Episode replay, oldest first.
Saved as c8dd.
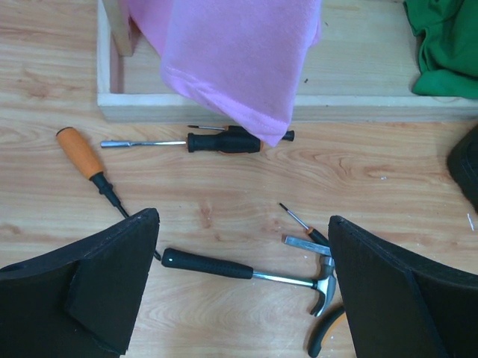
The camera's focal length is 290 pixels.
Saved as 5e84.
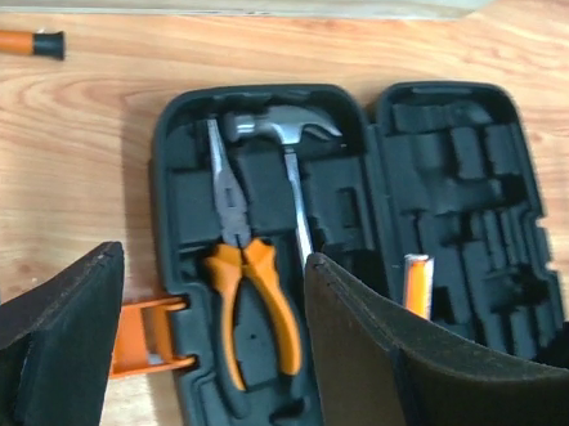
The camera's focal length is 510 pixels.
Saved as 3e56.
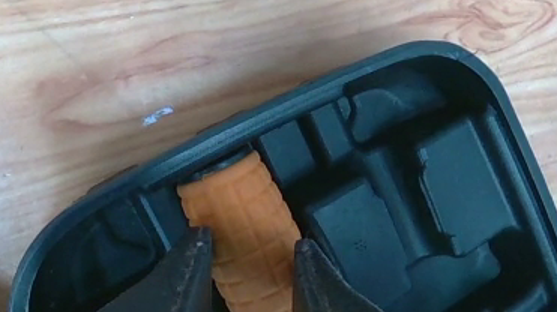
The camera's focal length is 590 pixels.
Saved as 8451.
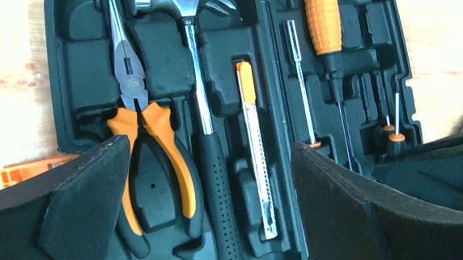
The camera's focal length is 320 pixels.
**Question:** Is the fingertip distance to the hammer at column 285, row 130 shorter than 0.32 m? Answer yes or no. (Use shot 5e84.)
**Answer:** yes

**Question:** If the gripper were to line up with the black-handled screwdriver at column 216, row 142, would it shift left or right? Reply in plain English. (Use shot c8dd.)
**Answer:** To grasp the black-handled screwdriver at column 216, row 142, the jaws have to slide left.

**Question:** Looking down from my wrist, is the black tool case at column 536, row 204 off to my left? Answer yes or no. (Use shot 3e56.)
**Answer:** no

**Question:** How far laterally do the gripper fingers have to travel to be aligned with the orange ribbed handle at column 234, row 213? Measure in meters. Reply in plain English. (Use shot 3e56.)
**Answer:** The lateral move that lines the hand up with the orange ribbed handle at column 234, row 213 is 0.004 m left.

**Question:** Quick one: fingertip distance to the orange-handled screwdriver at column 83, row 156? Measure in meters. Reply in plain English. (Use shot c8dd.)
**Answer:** Distance from the fingertips to the orange-handled screwdriver at column 83, row 156: 0.257 m.

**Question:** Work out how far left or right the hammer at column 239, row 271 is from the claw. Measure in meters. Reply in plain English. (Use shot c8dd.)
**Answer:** The lateral move that lines the hand up with the hammer at column 239, row 271 is 0.005 m left.

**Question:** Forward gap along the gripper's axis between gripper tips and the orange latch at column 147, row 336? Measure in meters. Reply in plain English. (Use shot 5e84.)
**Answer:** Only counting the approach direction, the orange latch at column 147, row 336 is forward of the fingertip plane by 0.034 m.

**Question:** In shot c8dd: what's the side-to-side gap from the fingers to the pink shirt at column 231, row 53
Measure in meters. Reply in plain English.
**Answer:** Compared with the fingertips, the pink shirt at column 231, row 53 sits off to the side by 0.008 m left.

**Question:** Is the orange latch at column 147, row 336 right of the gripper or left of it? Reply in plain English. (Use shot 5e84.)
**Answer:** In the photo, the orange latch at column 147, row 336 is found to the left of the gripper.

